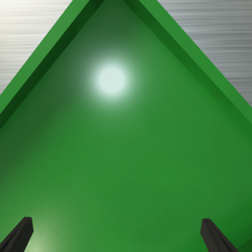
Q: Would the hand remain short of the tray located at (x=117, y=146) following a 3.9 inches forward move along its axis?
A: no
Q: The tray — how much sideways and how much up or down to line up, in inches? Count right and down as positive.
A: [+0.0, -0.5]
